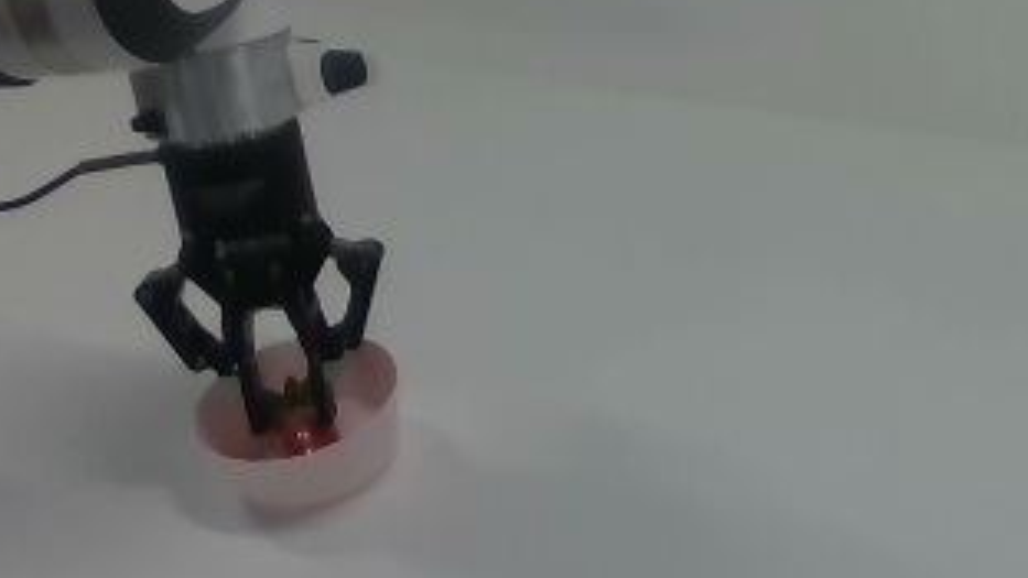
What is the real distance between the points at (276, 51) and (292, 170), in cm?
6.7
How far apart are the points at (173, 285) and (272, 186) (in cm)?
9.3
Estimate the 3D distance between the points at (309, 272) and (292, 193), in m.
0.050
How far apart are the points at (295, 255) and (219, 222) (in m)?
0.051
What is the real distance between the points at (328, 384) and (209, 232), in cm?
11.7
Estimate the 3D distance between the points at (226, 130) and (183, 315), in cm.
12.9
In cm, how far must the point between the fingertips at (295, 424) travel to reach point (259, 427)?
2.2
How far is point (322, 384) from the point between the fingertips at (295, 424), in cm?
3.4
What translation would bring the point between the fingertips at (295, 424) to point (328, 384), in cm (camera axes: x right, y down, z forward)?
2.2, -2.4, -1.3
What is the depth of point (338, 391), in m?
1.151
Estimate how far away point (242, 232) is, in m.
1.086
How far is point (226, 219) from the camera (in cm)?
108.2
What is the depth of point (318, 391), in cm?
114.2
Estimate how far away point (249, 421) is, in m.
1.149
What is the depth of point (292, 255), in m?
1.118
